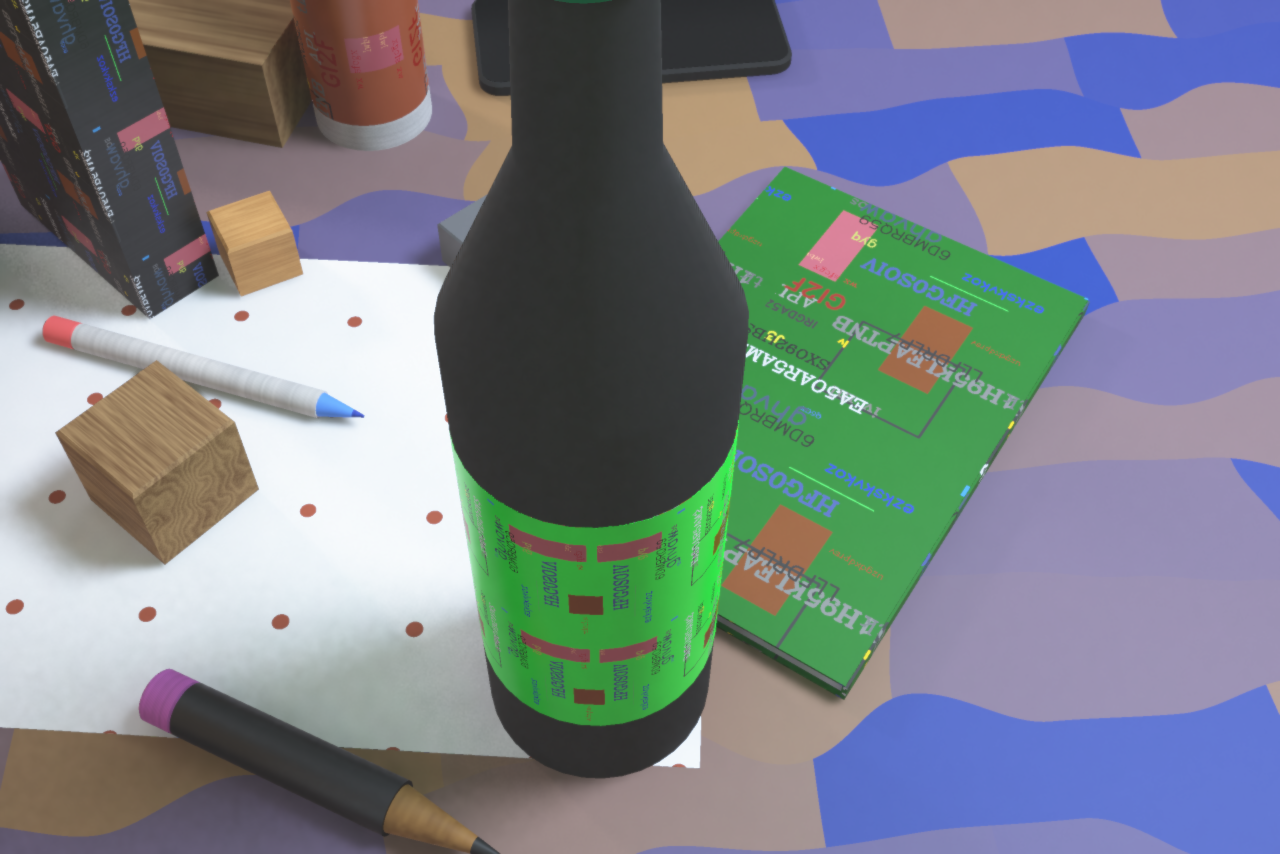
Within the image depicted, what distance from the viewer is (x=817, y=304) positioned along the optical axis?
0.574 metres

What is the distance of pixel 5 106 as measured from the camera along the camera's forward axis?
541mm

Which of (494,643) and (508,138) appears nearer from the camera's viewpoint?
(494,643)

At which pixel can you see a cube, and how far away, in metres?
[255,243], 0.568 metres

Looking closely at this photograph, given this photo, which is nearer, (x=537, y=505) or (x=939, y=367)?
(x=537, y=505)

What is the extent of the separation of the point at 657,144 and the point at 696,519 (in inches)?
4.29

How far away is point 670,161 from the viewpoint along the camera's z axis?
295mm

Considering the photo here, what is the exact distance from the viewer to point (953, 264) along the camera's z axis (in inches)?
23.22

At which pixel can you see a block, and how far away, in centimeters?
(159,460), 47.8 centimeters

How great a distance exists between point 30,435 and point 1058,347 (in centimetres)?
41.3

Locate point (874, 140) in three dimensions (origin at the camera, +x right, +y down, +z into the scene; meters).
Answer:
(0.111, -0.136, 0.653)

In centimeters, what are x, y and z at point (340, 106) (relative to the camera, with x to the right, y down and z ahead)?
(-13.6, -14.6, 62.5)

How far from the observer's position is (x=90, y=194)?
0.530m

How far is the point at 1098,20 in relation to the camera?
713mm

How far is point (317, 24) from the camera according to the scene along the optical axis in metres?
0.592

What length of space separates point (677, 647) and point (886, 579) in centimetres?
12.0

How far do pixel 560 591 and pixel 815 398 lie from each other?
0.210 meters

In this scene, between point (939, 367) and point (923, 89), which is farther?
point (923, 89)

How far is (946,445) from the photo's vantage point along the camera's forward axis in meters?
0.530
